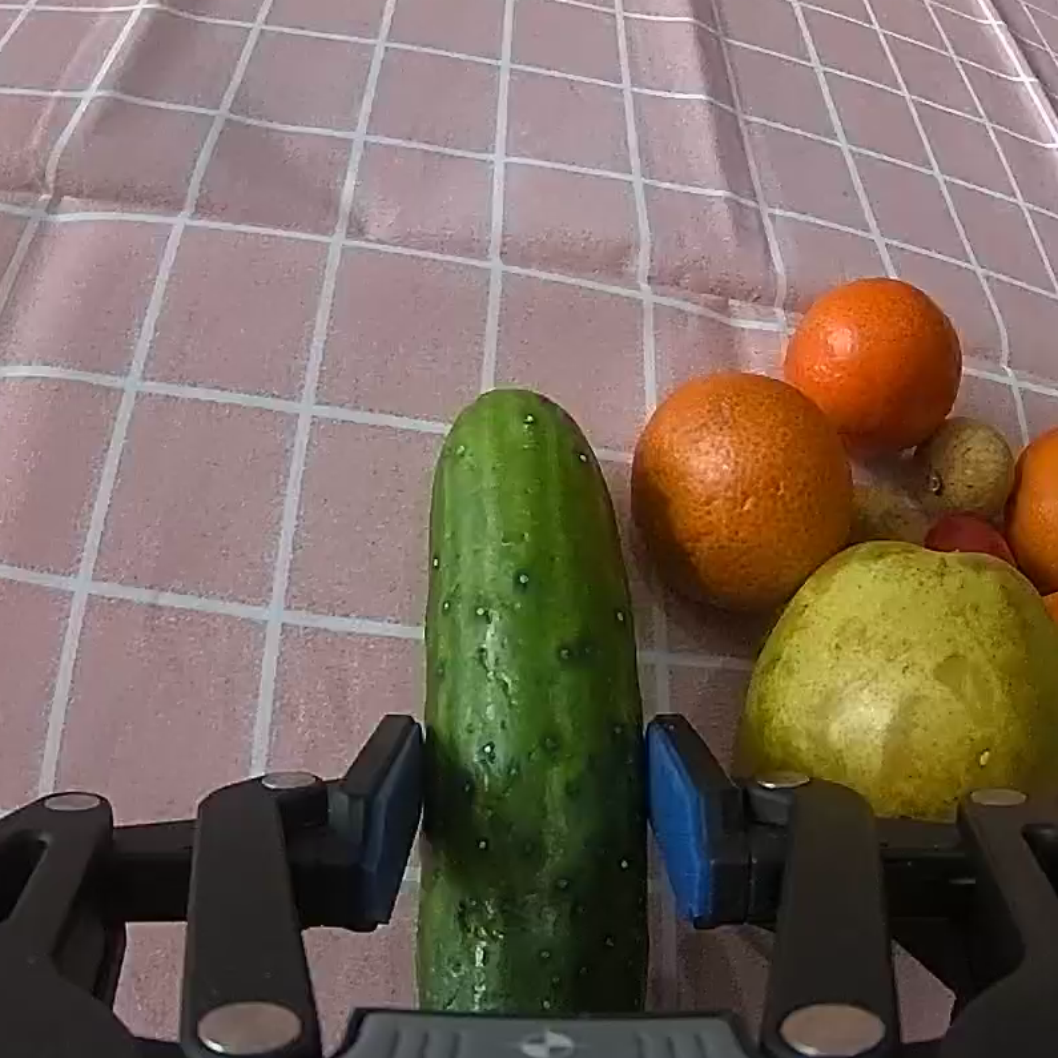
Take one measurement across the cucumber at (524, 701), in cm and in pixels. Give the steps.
Actual span ≈ 3.2 cm
Opposite edges: (426, 701), (639, 701)
Apparent span = 639 - 426 = 213 px
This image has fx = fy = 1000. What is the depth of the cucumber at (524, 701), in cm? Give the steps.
Distance from the camera = focal length * actual span / apparent span = 1000 * 3.2 / 213 = 15.0 cm
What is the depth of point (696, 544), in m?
0.185
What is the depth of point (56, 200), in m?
0.218
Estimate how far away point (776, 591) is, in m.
0.184
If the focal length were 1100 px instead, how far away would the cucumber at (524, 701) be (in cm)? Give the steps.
Distance from the camera = focal length * actual span / apparent span = 1100 * 3.2 / 213 = 16.5 cm
